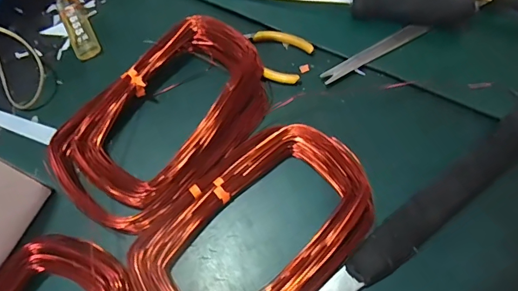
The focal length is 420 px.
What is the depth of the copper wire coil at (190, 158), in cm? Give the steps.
Endpoints: (74, 204), (253, 44)
True size ≈ 18.7 cm
Apparent size = √((253 − 74)² + (204 − 44)²) = 240 px
Depth = focal length × true size ÷ apparent size = 420 × 18.7 ÷ 240 = 32.7 cm
